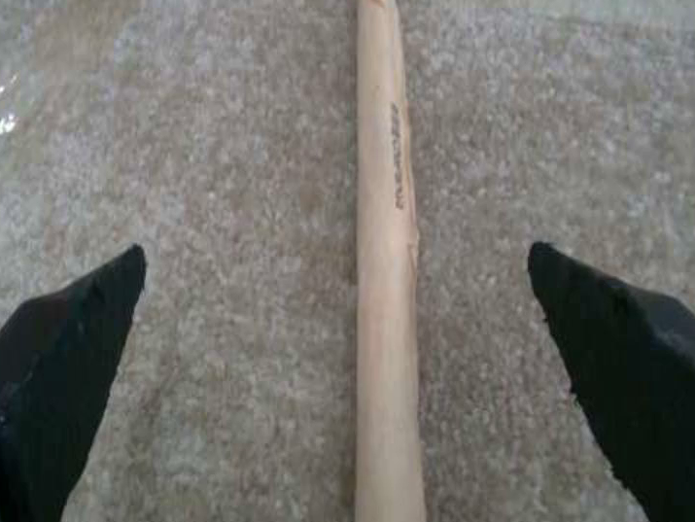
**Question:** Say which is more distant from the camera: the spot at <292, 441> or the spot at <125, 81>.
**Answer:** The spot at <125, 81>

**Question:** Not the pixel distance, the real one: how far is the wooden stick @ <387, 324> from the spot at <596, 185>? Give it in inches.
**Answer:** 3.5 inches

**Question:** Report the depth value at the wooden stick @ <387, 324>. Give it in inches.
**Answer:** 5.3 inches

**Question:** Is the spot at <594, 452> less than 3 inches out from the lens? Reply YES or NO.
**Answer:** NO

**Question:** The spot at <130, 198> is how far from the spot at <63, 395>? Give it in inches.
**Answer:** 3.9 inches

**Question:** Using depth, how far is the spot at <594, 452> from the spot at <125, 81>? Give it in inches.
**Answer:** 7.9 inches

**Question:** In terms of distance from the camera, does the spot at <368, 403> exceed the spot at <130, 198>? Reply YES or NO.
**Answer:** NO

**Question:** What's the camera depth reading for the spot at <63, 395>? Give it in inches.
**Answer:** 3.2 inches

